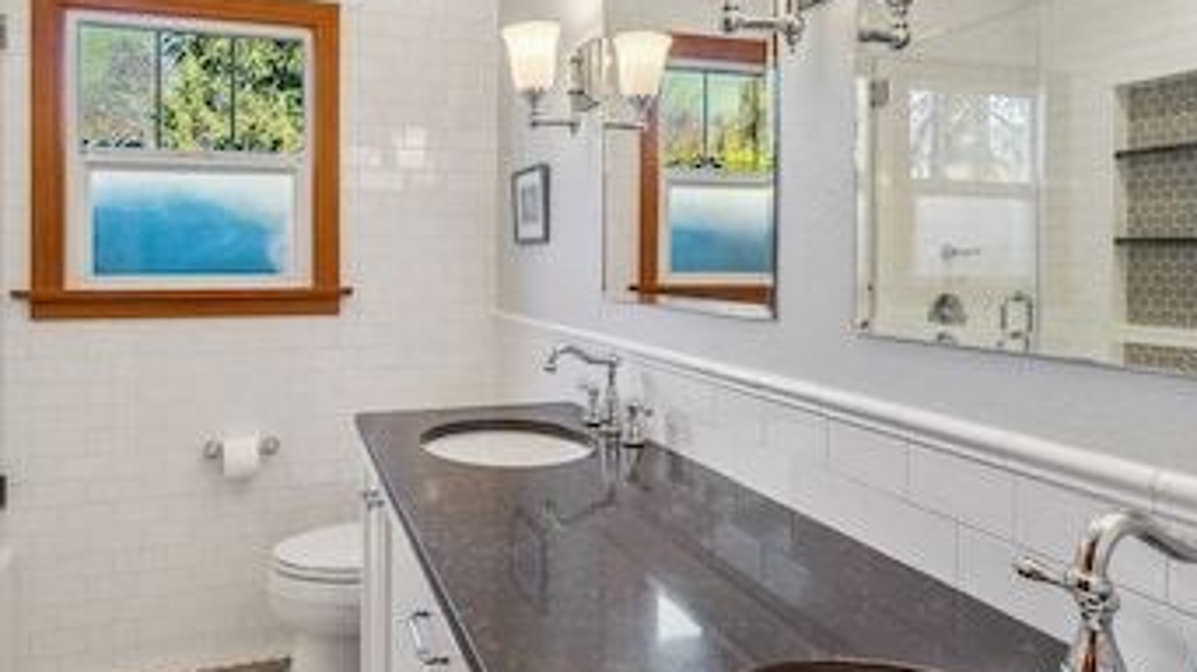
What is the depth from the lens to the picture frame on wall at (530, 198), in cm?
249.5
